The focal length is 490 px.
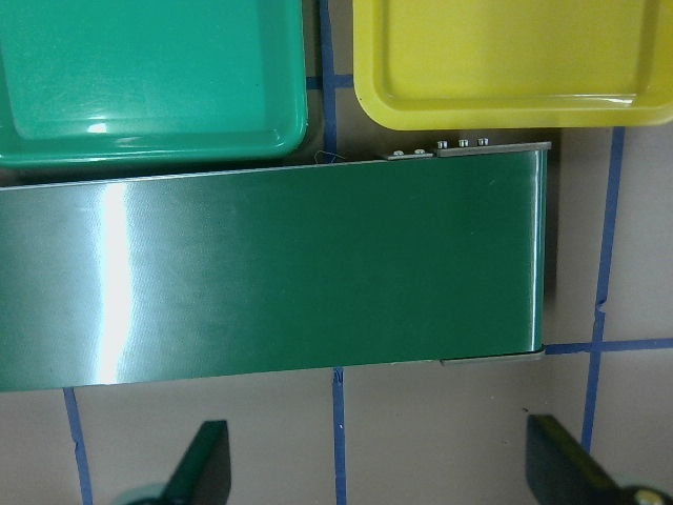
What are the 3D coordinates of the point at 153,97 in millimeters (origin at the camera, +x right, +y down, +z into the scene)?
(-145, -121, 381)

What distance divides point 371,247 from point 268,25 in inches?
7.31

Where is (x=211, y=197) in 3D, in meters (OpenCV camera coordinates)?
(-0.087, -0.038, 0.336)

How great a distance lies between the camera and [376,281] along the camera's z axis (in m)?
0.353

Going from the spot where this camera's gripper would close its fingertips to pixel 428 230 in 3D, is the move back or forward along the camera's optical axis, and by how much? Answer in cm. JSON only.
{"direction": "forward", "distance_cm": 18.6}

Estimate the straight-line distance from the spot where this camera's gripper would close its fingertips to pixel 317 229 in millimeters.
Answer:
199

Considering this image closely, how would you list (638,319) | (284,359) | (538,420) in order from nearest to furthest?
(538,420) → (284,359) → (638,319)

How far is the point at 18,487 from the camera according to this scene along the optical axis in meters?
0.465

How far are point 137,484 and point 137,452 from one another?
0.116 ft

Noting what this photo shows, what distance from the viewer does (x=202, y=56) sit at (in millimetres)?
374

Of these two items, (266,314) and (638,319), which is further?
(638,319)

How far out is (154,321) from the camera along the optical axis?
0.355 meters

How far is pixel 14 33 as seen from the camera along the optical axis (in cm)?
36.6

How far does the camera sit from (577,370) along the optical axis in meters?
0.452

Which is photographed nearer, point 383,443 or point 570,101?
point 570,101

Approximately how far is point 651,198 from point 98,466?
55.4 centimetres

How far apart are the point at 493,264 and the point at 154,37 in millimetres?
305

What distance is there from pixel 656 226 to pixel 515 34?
20.6cm

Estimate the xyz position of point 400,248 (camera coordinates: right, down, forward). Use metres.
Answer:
(0.044, -0.003, 0.348)

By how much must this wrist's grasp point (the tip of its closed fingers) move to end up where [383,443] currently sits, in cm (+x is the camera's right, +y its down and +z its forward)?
(3.1, 12.4, 30.4)

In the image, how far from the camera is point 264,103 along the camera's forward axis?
0.385 m

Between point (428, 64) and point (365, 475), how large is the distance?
0.375m

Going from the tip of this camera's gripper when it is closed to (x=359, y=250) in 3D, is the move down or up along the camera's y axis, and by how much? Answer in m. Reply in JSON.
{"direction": "up", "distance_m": 0.059}

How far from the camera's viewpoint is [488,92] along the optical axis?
387mm

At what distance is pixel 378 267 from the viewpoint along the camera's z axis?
0.351 metres

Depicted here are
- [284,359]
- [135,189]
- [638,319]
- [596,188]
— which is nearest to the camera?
[135,189]

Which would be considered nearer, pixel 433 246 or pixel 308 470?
pixel 433 246
